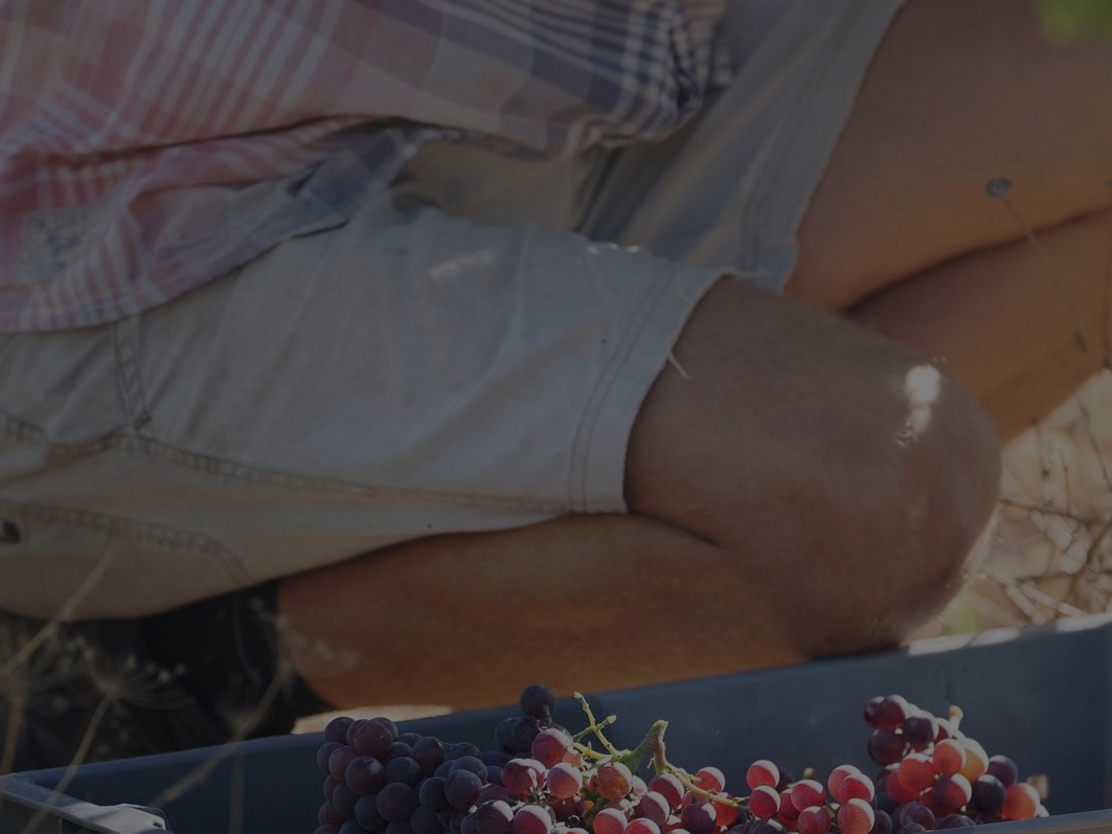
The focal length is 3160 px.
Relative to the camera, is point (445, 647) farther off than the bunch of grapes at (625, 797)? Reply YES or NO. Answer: YES.
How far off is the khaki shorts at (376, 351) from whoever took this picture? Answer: 153.8 centimetres.
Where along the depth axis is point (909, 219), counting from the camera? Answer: 171.4 centimetres.
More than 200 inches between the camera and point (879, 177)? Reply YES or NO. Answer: NO.
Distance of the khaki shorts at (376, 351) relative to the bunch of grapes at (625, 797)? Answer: 30.7 centimetres.
